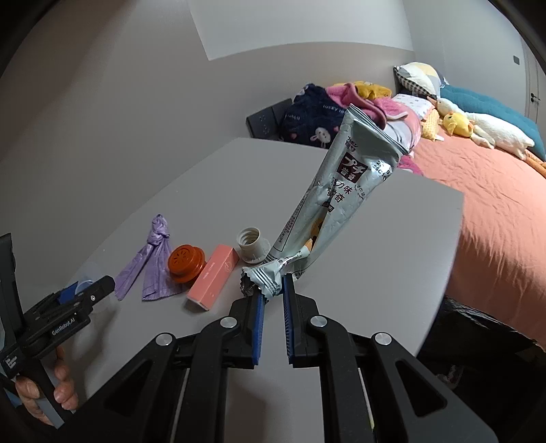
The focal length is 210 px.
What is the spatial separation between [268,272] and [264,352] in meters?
0.080

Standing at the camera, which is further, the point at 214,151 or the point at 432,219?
the point at 214,151

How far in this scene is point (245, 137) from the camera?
51.5cm

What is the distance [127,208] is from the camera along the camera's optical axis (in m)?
0.369

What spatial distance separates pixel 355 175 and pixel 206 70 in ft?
1.478

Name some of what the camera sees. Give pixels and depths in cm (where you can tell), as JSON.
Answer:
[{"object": "white screw cap", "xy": [250, 244], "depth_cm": 21.5}, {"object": "orange sheet", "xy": [494, 204]}, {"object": "silver-blue snack wrapper", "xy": [341, 190], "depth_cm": 12.3}]

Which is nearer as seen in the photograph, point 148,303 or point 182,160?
point 148,303

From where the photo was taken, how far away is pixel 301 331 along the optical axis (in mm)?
74

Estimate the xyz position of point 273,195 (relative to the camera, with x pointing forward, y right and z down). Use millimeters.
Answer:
(282, -1, -46)

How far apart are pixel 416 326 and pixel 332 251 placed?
10.7 cm

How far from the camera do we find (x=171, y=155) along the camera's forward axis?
0.399 meters

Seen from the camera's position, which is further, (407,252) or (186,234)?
(186,234)

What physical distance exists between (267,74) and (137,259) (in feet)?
1.785

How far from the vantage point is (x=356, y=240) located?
0.647 ft

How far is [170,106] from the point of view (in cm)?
34.5

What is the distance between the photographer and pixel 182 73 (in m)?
0.322

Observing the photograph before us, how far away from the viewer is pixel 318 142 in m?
0.464

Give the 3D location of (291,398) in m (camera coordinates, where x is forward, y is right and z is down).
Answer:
(0.116, 0.013, 0.124)
